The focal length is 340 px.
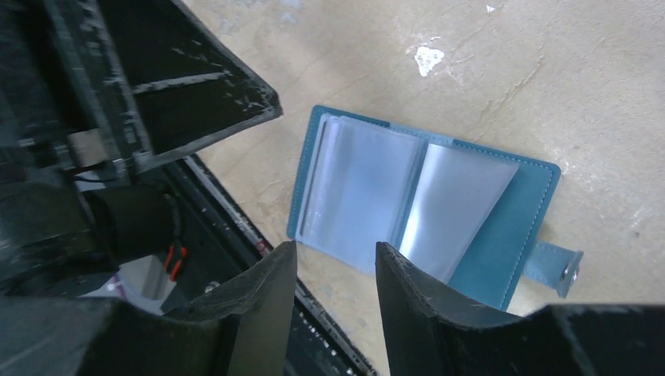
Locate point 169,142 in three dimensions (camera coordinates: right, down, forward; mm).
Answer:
(-58, -17, 116)

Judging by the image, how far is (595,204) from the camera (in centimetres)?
18.2

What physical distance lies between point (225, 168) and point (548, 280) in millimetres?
243

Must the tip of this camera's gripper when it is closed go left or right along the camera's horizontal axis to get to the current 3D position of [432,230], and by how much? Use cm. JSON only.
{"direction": "right", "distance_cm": 5.9}

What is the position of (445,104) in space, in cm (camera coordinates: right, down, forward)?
(6.5, -5.4, 20.8)

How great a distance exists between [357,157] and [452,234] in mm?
76

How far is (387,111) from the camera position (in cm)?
22.3

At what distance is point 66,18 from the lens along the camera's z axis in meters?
0.087

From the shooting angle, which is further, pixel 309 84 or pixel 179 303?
pixel 179 303

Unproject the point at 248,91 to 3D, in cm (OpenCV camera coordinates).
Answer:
(-4.0, -4.5, 15.0)

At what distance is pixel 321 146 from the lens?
0.232m

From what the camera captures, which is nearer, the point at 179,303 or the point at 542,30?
the point at 542,30

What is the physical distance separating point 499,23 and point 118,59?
7.43 inches

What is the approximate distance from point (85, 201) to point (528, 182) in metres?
0.283

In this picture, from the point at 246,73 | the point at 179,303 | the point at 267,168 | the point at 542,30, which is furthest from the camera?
the point at 179,303

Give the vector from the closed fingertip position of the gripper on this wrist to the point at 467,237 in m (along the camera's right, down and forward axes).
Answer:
(0.078, 0.000, 0.051)

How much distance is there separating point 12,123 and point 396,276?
108 millimetres

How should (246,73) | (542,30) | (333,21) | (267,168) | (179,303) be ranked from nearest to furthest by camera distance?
(246,73)
(542,30)
(333,21)
(267,168)
(179,303)

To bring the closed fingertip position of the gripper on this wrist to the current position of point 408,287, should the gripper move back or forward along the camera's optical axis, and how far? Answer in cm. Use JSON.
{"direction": "back", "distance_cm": 5.8}

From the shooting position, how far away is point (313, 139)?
0.242 m

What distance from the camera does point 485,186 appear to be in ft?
0.636

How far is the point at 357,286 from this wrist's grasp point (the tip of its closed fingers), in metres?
0.112

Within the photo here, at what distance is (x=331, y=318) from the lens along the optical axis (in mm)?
264

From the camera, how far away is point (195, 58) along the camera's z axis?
5.04 inches

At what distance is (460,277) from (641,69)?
0.141 meters

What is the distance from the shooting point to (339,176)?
227 millimetres
